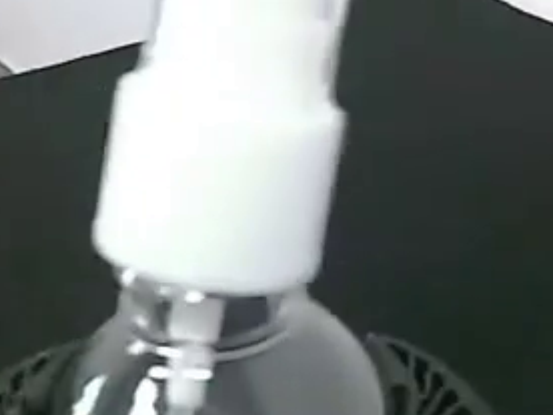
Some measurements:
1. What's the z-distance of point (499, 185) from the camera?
30.2 cm
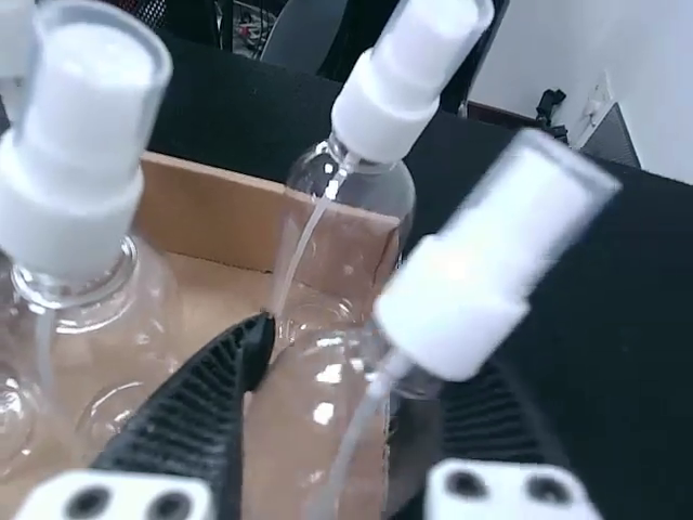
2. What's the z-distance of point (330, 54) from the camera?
60.2 cm
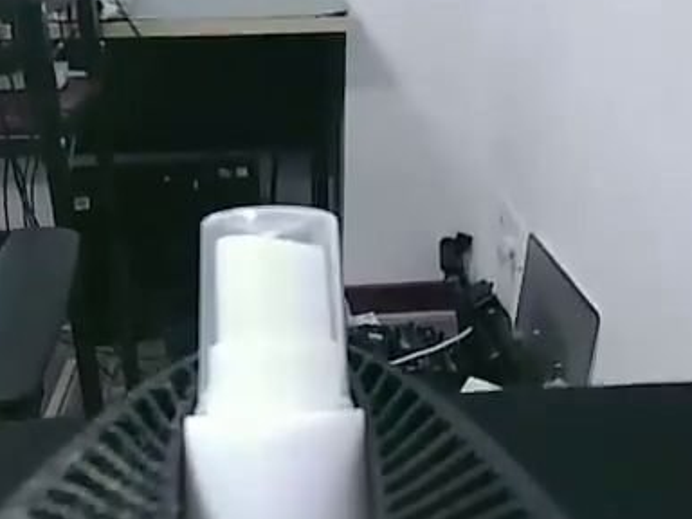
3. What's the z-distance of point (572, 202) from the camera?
124.1 cm
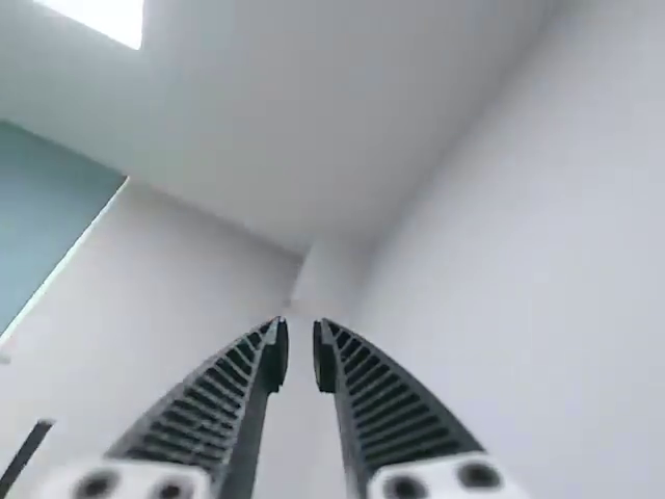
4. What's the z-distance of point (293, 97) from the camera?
108.9 cm
